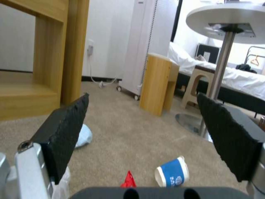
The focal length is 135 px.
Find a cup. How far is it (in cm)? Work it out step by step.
Location: (172, 173)
Edges: (156, 182), (187, 167)
Span in pixels = sqrt((187 - 156)^2 + (182 - 167)^2) = 34 px
Actual span: about 13.4 cm
Distance from the camera = focal length * actual span / span in pixels = 135 * 13.4 / 34 = 53.2 cm
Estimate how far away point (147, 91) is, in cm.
132.7
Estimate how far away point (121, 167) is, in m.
0.57
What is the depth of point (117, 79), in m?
2.13
